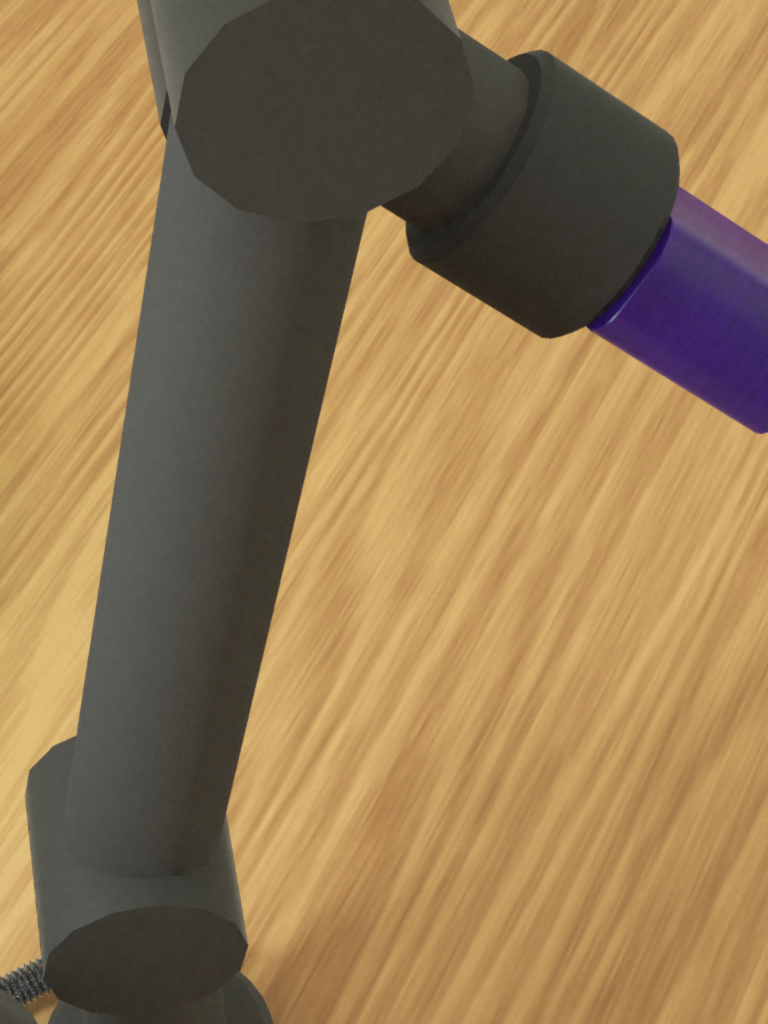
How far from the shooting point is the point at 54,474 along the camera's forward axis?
1182 millimetres

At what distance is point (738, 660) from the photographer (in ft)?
3.636

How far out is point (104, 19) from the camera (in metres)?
1.415

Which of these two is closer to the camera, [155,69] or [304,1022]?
[155,69]

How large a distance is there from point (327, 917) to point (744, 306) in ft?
1.379

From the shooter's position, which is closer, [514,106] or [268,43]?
[268,43]

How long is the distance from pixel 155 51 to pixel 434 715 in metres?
0.496

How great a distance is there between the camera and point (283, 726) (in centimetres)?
108.3

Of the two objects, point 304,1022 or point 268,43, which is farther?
point 304,1022

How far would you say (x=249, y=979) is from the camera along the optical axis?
999 mm

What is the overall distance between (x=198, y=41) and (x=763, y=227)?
79.8 cm

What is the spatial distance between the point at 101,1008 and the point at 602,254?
1.095 feet

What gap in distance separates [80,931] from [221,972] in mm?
60

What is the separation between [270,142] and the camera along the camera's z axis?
22.12 inches

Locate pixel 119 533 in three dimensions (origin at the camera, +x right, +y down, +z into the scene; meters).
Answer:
(-0.077, 0.006, 0.702)

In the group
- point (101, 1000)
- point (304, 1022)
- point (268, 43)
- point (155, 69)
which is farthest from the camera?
point (304, 1022)

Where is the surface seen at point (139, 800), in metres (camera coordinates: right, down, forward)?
(-0.078, 0.092, 0.774)

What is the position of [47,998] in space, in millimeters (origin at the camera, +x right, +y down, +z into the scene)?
(-138, 199, 993)

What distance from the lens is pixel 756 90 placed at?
137.4 centimetres

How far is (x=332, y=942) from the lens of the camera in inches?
39.80

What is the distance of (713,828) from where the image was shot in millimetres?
1049

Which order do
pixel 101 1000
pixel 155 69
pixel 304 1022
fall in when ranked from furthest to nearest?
pixel 304 1022, pixel 101 1000, pixel 155 69

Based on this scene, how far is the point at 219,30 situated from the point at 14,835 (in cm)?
57.9
